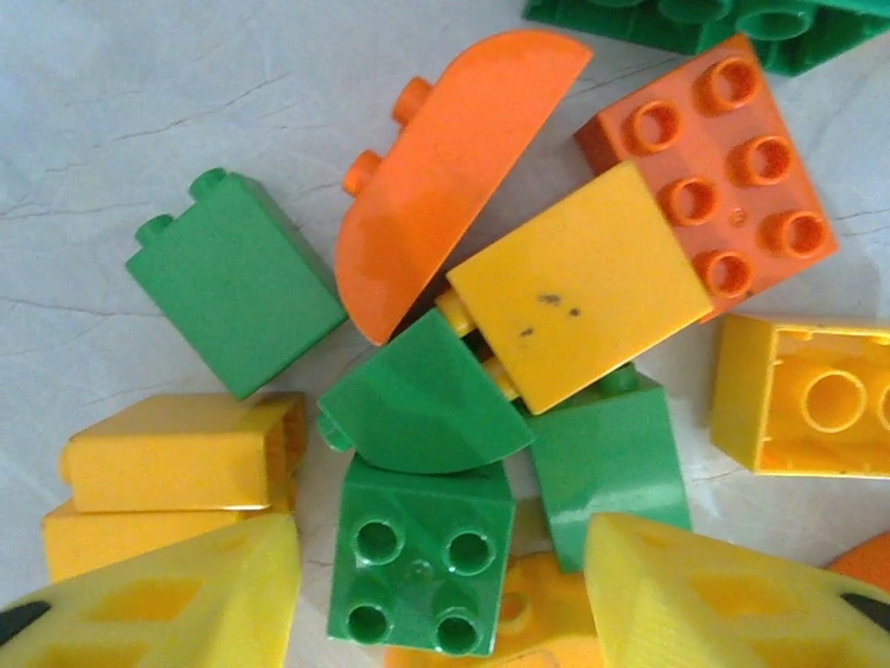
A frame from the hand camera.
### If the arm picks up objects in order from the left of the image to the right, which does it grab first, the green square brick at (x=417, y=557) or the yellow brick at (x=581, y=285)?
the green square brick

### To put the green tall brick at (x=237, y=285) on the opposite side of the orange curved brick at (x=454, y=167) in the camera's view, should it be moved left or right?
right

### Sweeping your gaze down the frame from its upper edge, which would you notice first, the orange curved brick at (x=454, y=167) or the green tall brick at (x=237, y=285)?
the orange curved brick

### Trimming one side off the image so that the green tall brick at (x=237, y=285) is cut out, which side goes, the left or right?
left

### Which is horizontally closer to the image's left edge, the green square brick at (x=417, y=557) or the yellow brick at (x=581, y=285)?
the green square brick

